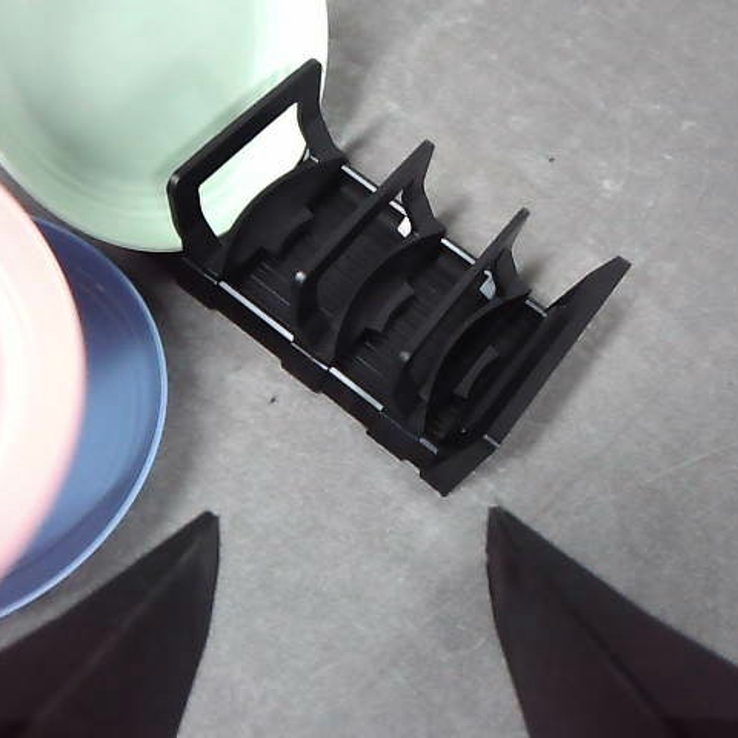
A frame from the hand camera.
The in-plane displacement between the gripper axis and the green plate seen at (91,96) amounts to 119mm to the left and 72mm up.
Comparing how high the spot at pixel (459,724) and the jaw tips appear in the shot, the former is lower.
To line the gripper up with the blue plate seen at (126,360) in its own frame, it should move 106mm to the left and 43mm down.
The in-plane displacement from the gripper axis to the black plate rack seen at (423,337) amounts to 29mm to the right and 21mm down.
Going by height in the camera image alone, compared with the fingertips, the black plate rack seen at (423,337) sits higher.
